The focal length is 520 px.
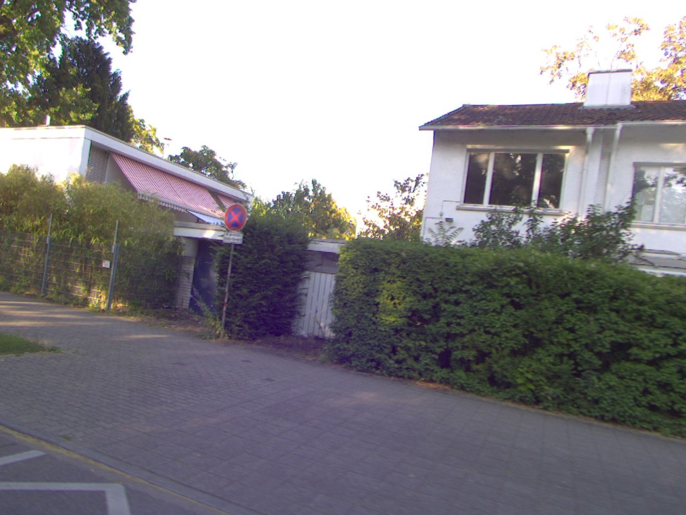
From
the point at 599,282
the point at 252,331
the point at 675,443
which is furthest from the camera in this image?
the point at 252,331

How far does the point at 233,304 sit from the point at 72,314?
4.03m

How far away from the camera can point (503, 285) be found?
29.0ft

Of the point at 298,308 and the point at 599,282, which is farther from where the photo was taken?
the point at 298,308

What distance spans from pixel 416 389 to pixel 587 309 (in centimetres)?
307

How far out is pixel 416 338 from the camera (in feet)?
31.6

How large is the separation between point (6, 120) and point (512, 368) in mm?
28889

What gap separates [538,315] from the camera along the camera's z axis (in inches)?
341

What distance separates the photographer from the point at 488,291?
8992 mm

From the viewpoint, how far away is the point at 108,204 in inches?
528

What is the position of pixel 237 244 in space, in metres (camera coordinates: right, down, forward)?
(-2.34, -0.28, 11.30)

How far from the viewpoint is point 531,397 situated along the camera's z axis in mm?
8519

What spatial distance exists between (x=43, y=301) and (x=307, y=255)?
7209 millimetres

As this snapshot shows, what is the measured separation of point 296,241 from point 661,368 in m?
7.78

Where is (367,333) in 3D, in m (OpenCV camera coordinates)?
(0.44, 1.36, 9.57)

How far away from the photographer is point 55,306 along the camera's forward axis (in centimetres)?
1287

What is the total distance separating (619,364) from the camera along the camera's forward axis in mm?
8460

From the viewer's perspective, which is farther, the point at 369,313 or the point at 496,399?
the point at 369,313

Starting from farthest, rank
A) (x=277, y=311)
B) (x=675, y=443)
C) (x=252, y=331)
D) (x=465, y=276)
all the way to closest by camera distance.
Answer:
(x=277, y=311)
(x=252, y=331)
(x=465, y=276)
(x=675, y=443)

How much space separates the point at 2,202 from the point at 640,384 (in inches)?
646

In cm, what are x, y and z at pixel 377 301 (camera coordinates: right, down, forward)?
(63, 79, 959)

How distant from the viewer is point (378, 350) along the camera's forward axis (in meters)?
9.52

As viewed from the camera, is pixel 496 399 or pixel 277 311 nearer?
pixel 496 399
